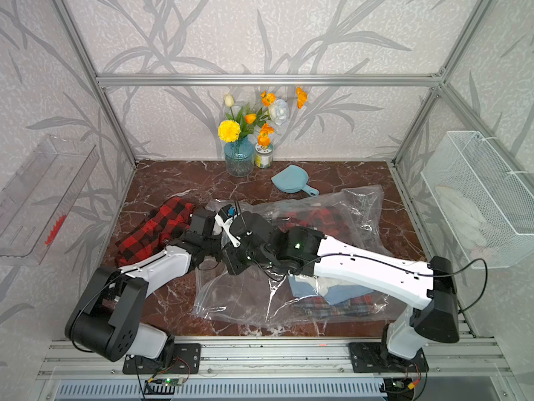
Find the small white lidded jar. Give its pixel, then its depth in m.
(263, 160), 1.177 m
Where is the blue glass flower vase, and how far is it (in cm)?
(240, 163), 111.4 cm
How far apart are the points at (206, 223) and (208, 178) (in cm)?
48.2
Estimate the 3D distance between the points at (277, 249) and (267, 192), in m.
0.596
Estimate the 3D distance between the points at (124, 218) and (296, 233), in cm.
76.7
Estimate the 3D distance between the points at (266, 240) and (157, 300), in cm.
53.3
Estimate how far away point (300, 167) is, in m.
1.195
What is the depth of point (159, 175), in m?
1.185
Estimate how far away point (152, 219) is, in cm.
100.3
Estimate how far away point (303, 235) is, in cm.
51.1
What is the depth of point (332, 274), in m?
0.483
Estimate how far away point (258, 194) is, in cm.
112.0
